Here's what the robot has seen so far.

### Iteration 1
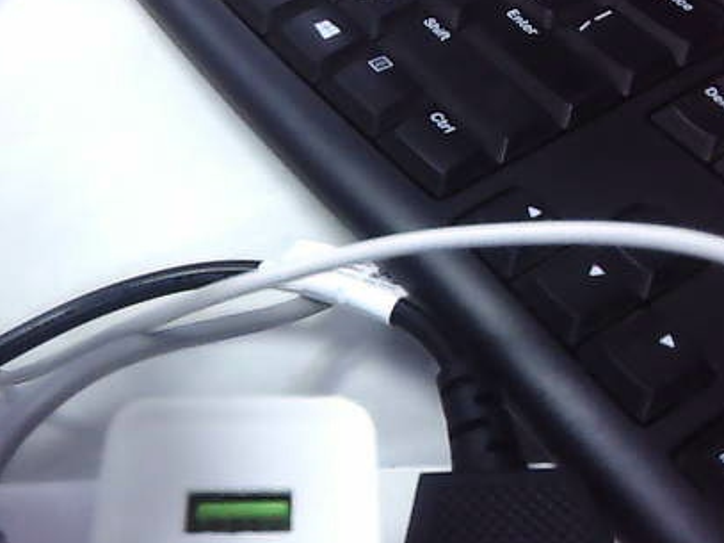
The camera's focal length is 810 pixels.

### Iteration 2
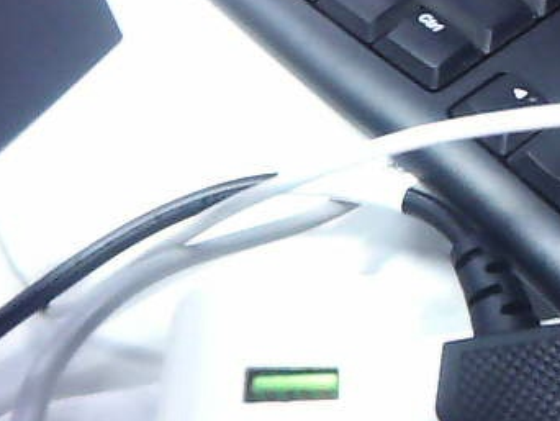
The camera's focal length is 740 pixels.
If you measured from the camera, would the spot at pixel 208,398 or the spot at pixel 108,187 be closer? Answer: The spot at pixel 208,398 is the nearer one.
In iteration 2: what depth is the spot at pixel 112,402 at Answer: 0.192 meters.
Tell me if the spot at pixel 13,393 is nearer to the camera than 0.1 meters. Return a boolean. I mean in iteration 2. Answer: False
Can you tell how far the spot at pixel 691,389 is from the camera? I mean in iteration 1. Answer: It's roughly 0.158 meters from the lens.
